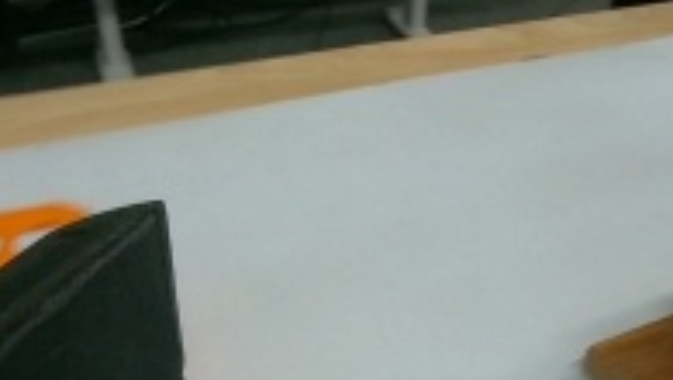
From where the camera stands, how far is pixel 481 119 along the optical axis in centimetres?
46.1

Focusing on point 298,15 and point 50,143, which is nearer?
point 50,143

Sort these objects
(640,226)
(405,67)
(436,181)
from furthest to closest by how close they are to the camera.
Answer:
(405,67) > (436,181) > (640,226)

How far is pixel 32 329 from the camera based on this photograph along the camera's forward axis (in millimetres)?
70

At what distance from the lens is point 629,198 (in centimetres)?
39.3

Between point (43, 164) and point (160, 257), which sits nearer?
point (160, 257)

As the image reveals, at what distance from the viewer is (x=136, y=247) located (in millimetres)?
84

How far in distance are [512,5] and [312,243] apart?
203.9cm

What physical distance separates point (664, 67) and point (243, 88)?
0.304 meters

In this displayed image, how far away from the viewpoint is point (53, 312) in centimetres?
7.2

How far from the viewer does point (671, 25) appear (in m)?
0.637

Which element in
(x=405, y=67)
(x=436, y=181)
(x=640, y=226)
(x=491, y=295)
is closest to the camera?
(x=491, y=295)

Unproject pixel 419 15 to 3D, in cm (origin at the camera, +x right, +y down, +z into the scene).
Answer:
(22.1, -45.4, 195.7)

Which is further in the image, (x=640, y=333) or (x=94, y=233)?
(x=640, y=333)

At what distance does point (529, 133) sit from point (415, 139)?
0.236ft

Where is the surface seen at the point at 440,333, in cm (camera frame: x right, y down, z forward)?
(4.4, 6.1, 31.5)

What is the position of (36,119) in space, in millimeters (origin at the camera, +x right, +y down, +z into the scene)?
(-177, -42, 490)

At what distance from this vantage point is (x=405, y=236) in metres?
0.368

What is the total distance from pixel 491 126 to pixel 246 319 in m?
0.209

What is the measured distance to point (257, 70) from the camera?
1.808ft

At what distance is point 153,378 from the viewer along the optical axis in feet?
0.285

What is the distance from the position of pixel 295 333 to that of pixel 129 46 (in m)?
1.742

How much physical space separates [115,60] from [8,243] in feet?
5.090
